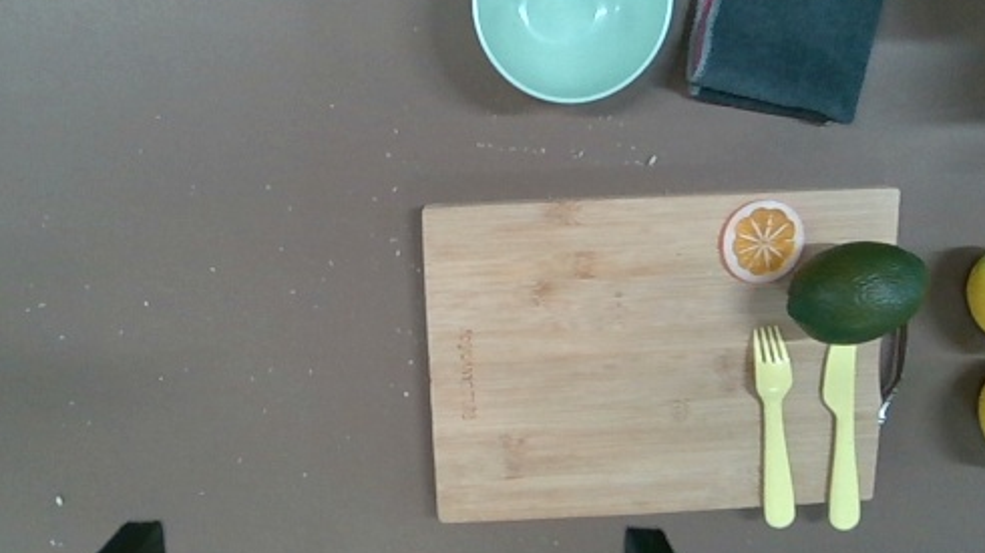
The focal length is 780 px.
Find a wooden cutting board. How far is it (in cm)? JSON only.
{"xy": [589, 320], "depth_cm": 54.6}
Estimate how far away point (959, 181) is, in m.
0.54
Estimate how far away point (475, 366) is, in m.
0.55
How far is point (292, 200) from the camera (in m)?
0.54
